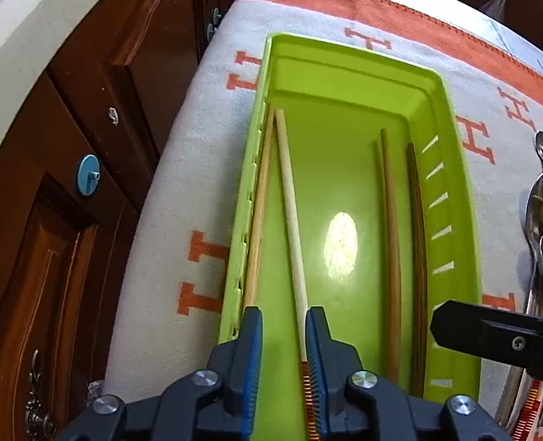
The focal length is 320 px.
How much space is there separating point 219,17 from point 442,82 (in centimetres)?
54.5

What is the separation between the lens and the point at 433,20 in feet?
0.95

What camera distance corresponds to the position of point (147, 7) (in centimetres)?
28.8

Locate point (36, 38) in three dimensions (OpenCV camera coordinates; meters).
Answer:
(-0.127, -0.100, 0.119)

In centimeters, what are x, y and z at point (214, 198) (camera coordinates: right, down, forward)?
(-3.2, -1.3, 18.1)

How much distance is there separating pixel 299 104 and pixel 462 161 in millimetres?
112

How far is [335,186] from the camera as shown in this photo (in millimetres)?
191

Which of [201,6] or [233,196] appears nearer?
[233,196]

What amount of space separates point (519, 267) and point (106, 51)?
0.38 m

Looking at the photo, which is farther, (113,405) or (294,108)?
(294,108)

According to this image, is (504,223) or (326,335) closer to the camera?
(326,335)

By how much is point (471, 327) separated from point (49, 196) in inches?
10.77

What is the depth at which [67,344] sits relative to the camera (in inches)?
9.40

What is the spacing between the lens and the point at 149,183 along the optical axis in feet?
1.35

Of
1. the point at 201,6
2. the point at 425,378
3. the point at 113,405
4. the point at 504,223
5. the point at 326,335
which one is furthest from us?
the point at 201,6

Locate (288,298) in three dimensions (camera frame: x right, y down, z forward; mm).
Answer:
(9, 40, 163)

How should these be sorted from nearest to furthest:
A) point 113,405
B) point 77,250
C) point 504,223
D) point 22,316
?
1. point 113,405
2. point 22,316
3. point 504,223
4. point 77,250

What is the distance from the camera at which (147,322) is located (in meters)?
0.15

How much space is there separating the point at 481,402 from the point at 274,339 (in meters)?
0.14

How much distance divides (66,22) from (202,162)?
0.428ft

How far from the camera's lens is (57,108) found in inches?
7.33

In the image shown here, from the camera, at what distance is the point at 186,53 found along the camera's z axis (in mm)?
456

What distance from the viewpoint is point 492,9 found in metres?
0.66
